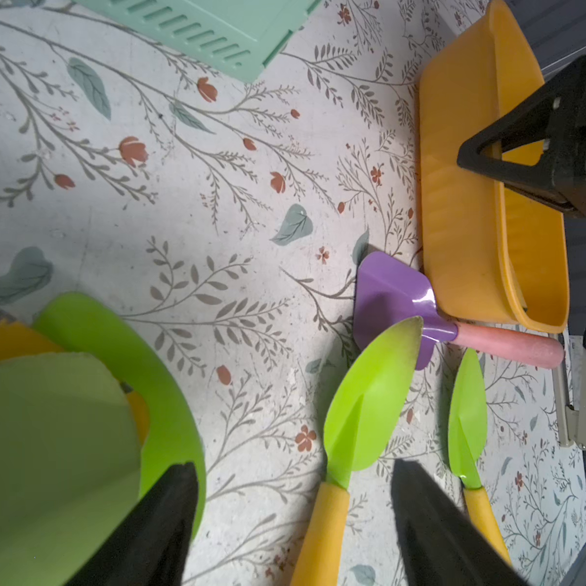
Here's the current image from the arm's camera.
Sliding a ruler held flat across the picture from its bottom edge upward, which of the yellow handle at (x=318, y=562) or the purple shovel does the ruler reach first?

the yellow handle

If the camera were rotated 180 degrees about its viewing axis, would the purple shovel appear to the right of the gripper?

no

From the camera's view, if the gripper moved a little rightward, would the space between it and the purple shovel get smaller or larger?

smaller

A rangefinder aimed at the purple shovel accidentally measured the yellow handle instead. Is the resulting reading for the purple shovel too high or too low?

too low

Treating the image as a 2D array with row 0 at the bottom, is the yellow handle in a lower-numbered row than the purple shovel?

yes

